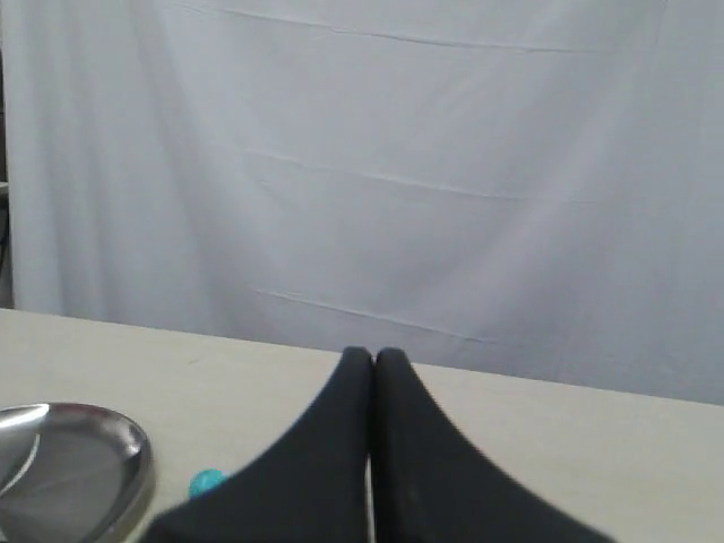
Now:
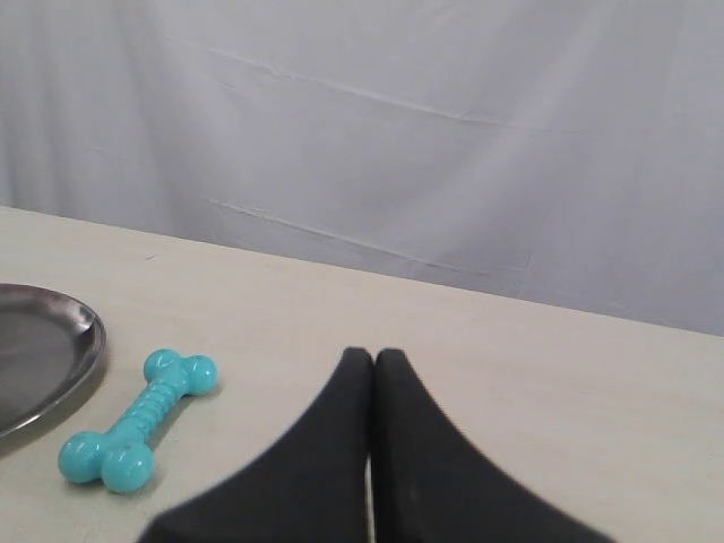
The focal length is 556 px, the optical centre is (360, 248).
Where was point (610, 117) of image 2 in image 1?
[638, 184]
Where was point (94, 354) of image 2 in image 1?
[142, 478]
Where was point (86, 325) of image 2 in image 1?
[136, 448]
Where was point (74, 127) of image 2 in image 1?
[121, 229]
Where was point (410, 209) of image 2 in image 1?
[444, 286]
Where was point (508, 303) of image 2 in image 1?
[550, 391]
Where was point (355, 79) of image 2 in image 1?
[382, 166]
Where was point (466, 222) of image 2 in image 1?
[502, 295]
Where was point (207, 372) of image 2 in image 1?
hidden
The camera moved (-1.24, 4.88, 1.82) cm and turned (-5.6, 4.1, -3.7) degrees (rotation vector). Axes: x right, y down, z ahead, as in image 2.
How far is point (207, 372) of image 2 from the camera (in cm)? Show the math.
Same point in image 1: hidden, so can't triangulate
Estimated depth ~ 45.5 cm
